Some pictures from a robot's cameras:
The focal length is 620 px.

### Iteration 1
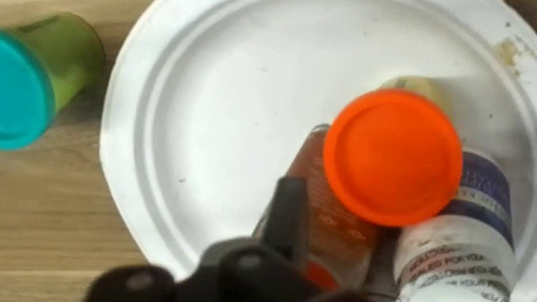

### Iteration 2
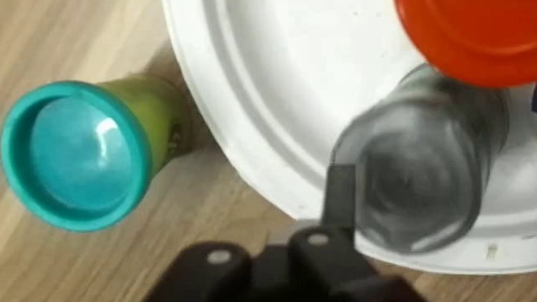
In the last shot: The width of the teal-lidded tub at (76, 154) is 4.8 centimetres.
